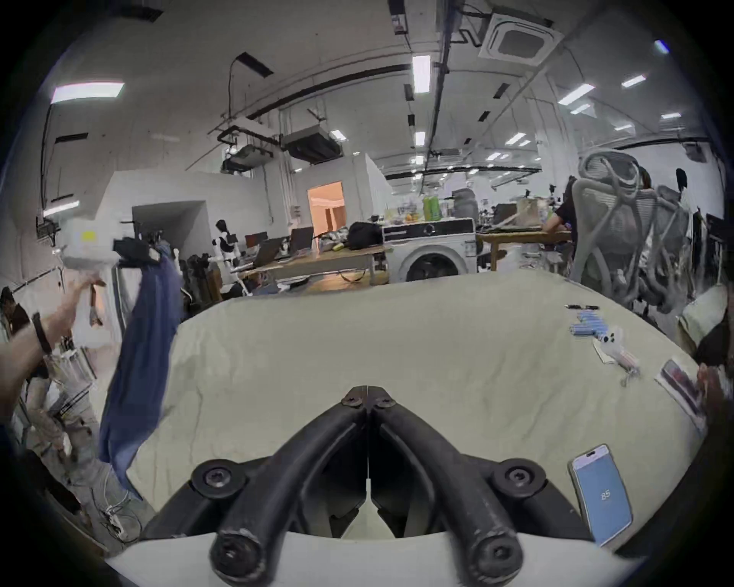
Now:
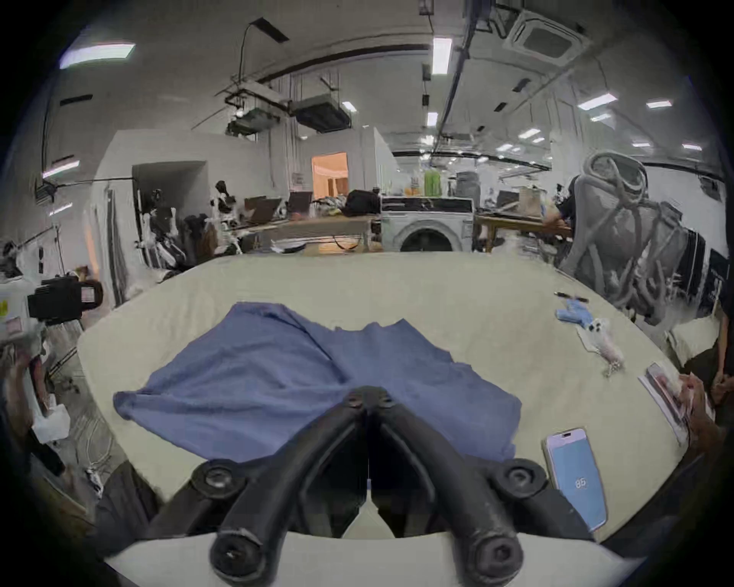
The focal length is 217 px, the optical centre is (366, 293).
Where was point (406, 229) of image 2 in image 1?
[410, 257]
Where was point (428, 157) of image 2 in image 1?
[420, 176]
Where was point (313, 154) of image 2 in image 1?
[309, 186]
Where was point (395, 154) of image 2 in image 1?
[387, 177]
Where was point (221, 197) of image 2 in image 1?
[223, 236]
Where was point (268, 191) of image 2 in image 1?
[268, 226]
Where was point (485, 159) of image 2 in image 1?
[476, 171]
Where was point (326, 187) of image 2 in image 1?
[324, 217]
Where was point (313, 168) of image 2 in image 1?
[310, 200]
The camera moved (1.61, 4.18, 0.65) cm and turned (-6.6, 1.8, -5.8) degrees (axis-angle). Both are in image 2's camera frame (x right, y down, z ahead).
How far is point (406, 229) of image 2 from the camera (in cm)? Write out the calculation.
Same point in image 1: (410, 257)
Lens distortion: small
Corrected for the turn = (410, 257) rotated by (6.6, -1.8, 5.8) degrees = (409, 235)
Shift in y = 235 - 229 = 6 px, too small to triangulate
Estimated depth ~ 132.1 cm
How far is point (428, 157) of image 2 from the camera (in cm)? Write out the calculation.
Same point in image 1: (420, 176)
Lens distortion: too large to triangulate
Estimated depth ~ 668.5 cm
